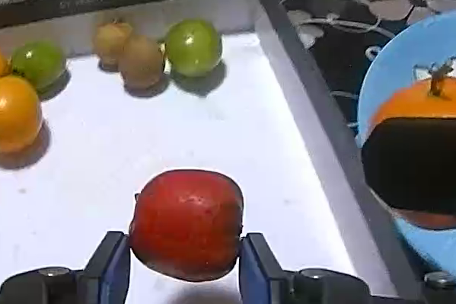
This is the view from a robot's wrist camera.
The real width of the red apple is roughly 0.030 m.
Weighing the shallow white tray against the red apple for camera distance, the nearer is the red apple.
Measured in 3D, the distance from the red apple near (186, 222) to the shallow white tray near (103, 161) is 0.123 m.
